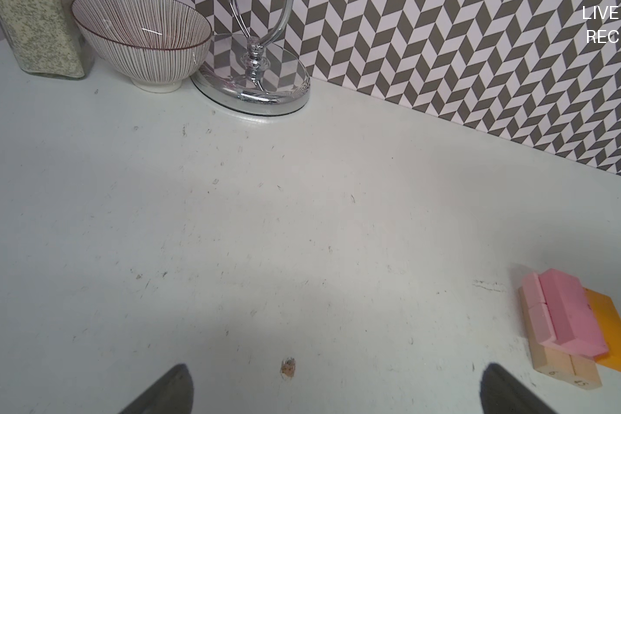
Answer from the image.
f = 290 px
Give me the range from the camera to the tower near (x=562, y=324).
Depth: 23 centimeters.
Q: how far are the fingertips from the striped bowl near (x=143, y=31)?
Close to 39 centimeters.
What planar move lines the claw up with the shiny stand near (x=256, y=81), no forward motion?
Adjust 8 centimeters to the left and 6 centimeters up.
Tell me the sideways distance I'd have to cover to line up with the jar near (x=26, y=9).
About 25 centimeters to the left.
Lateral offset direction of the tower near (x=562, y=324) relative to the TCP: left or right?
Should be right.
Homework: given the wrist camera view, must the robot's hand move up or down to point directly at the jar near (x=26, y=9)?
Go up to aim at the jar near (x=26, y=9).
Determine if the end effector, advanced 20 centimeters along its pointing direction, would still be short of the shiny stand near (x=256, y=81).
Yes
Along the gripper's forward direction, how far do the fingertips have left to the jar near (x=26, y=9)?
I'd say 22 centimeters.
